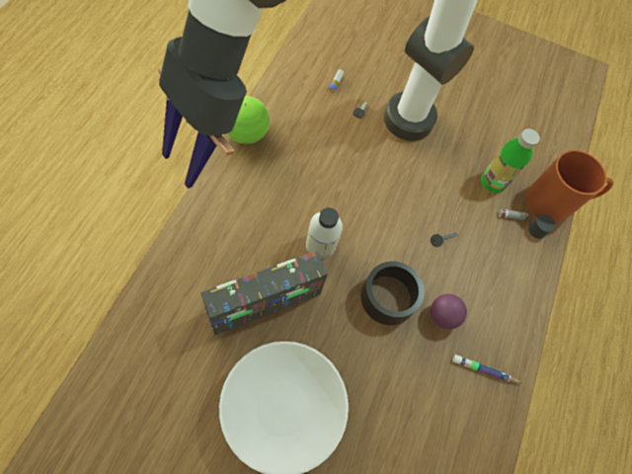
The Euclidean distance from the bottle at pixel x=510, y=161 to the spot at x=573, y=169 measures 0.145 metres.
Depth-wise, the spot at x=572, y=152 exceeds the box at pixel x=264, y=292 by 0.161 metres.
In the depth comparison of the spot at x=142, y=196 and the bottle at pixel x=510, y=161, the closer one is the bottle at pixel x=510, y=161.
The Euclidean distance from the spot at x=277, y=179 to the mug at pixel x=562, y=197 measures 0.494 metres.
